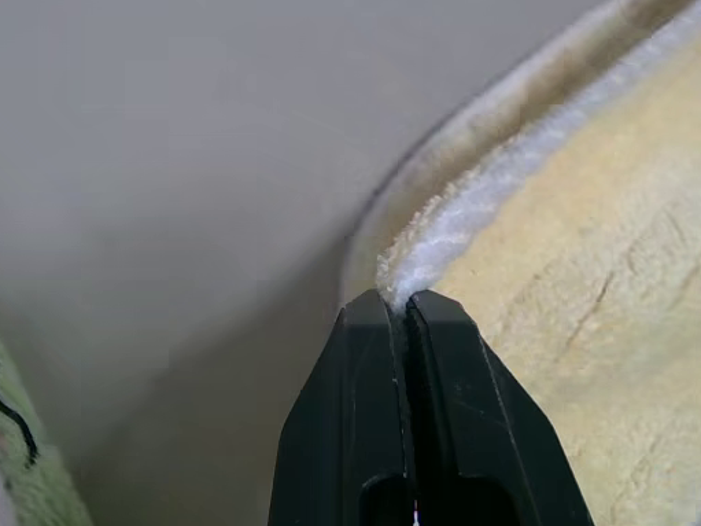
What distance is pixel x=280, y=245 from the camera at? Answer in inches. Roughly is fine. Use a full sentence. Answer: The estimated depth of pixel x=280, y=245 from the camera is 7 inches.
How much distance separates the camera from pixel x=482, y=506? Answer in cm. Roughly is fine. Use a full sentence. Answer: The range from the camera to pixel x=482, y=506 is 6 centimeters.
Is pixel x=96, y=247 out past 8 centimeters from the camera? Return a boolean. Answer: true
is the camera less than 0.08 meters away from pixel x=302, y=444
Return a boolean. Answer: true
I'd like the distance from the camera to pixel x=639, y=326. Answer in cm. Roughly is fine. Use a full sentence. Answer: Along the camera's viewing axis, pixel x=639, y=326 is 13 centimeters out.
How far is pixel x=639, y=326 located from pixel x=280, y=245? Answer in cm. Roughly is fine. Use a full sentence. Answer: The 3D distance between pixel x=639, y=326 and pixel x=280, y=245 comes to 10 centimeters.
